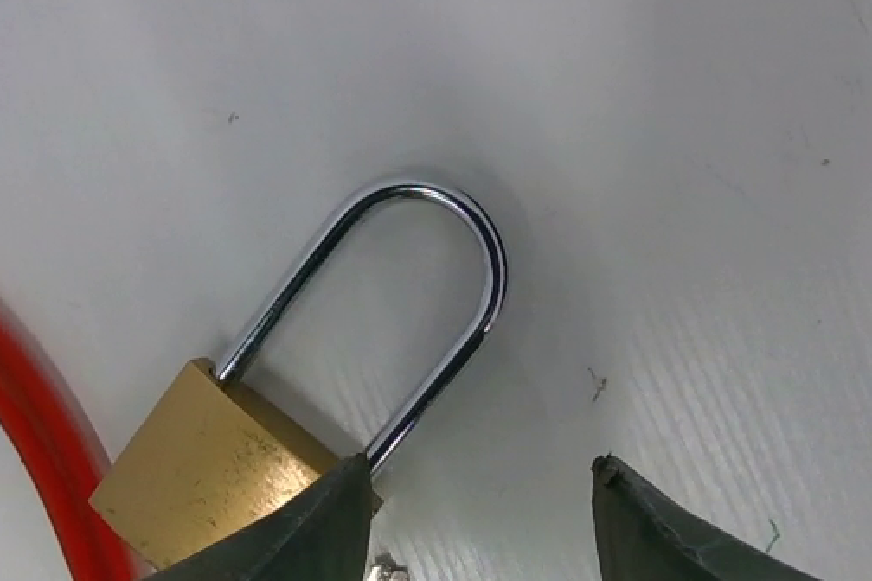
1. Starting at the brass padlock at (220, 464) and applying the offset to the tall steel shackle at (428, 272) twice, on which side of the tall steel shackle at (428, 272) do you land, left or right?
right
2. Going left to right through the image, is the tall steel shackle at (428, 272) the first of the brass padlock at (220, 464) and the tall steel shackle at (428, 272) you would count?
no
